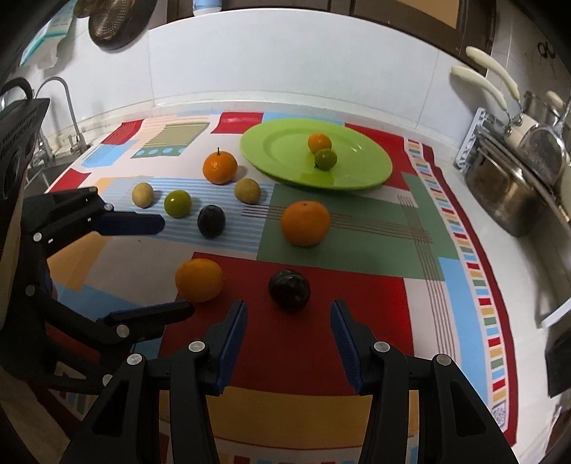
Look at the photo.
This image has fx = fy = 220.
For a person facing the camera, which one is on their left, the dark round fruit at <288, 287> or the green fruit at <177, 202>?
the dark round fruit
Where would you grab the green fruit at <177, 202>, its left or right side, to pull it out toward the nearest side edge of the image?
left
With y pointing up, when moving the mouse from the green fruit at <177, 202> to the dark round fruit at <288, 287>, is the vertical offset negative or positive?
negative
